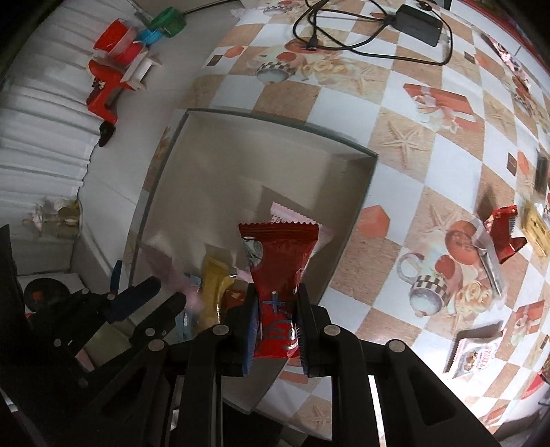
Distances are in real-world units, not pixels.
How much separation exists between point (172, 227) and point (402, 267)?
0.25 meters

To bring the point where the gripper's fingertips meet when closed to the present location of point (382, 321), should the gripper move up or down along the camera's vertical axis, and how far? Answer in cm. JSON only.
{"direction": "down", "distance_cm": 4.6}

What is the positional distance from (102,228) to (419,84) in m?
1.68

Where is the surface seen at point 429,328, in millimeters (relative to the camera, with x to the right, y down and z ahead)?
(153, 94, 156)

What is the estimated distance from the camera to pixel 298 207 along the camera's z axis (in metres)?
0.19

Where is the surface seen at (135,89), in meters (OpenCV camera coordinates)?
(-1.090, -1.117, 1.068)

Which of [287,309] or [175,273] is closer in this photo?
[287,309]

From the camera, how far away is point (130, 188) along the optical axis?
1.02 metres

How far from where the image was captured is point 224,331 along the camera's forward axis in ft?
0.25

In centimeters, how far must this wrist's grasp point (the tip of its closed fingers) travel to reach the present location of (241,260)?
8.6

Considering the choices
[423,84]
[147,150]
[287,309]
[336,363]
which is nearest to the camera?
[336,363]

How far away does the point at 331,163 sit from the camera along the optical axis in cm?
18.3

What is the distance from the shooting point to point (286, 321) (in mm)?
106

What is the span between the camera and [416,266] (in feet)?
0.54

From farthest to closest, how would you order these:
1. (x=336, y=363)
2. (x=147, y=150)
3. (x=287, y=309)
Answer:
1. (x=147, y=150)
2. (x=287, y=309)
3. (x=336, y=363)

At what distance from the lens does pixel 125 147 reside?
1.06 meters

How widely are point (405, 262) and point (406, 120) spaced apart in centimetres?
14.0

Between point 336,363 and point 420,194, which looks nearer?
point 336,363

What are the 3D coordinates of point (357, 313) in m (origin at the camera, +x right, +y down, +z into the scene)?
(0.075, 0.073, 0.179)

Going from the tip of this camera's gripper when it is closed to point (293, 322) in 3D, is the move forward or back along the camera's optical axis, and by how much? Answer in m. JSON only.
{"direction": "back", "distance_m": 0.024}

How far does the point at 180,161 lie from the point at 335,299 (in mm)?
229

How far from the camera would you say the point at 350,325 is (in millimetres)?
181

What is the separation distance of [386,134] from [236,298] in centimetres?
21.3

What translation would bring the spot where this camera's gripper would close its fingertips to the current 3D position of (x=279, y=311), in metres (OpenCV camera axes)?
(0.000, 0.003, -0.024)

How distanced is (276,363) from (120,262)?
4.138ft

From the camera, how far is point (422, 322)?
159mm

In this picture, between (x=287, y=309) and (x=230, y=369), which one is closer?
(x=230, y=369)
